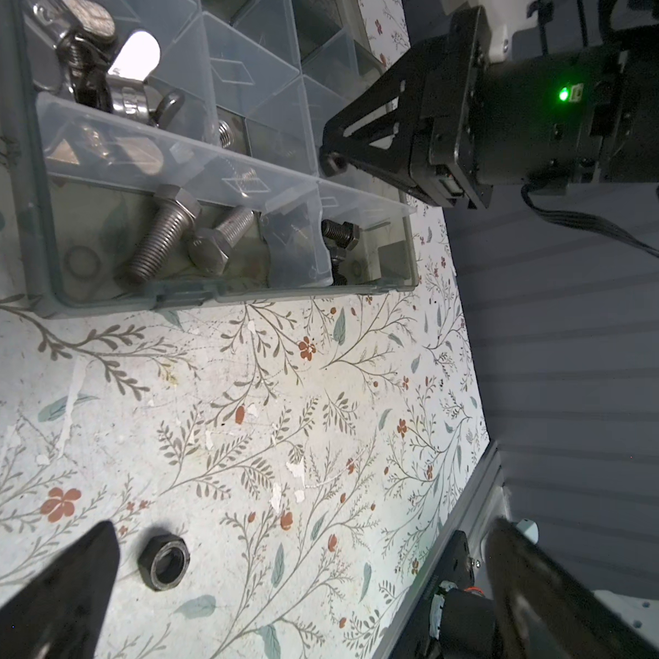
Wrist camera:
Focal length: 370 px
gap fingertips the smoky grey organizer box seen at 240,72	233 millimeters.
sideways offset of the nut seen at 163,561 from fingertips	Left by 67 millimeters.
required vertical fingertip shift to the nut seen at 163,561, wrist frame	Down by 92 millimeters.
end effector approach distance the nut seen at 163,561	56 millimeters.
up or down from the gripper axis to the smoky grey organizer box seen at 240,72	Up.
